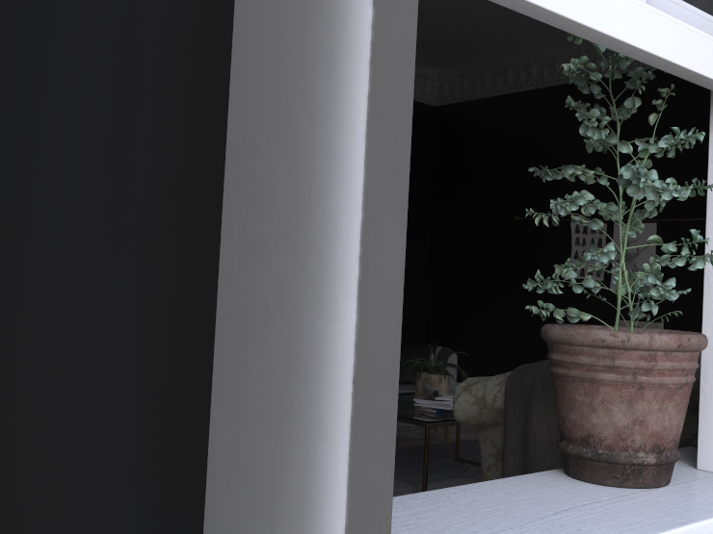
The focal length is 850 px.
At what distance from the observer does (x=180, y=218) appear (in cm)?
105

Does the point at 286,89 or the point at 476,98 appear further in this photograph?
the point at 476,98

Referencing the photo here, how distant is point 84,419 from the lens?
98cm

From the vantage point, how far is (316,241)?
3.07 ft

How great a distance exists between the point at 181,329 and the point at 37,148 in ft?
0.88

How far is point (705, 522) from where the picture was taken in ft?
5.23

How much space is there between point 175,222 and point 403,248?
1.13 feet

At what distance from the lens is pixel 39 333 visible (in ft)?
3.10

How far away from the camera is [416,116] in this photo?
9.86 metres

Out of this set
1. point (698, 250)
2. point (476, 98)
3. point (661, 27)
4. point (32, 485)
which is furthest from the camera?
point (476, 98)

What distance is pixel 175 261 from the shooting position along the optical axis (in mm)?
1046

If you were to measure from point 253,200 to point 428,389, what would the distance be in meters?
4.59

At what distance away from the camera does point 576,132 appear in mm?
8503

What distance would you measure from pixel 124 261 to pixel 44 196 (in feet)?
0.38

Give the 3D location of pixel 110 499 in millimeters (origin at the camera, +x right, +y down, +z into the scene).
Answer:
(-283, 268, 998)

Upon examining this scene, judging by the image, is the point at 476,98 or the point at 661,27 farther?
the point at 476,98

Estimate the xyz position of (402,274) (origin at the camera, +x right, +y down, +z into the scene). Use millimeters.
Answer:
(44, 7, 827)

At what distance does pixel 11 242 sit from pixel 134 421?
251mm

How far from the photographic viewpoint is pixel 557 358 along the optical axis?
1.92 meters

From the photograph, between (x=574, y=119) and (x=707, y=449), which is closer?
(x=707, y=449)

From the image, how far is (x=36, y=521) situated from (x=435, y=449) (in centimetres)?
639

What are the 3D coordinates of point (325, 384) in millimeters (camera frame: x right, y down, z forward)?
(-33, 124, 908)

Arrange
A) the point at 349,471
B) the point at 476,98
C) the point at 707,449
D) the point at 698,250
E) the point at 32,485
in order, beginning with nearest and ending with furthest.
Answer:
the point at 349,471 → the point at 32,485 → the point at 707,449 → the point at 698,250 → the point at 476,98
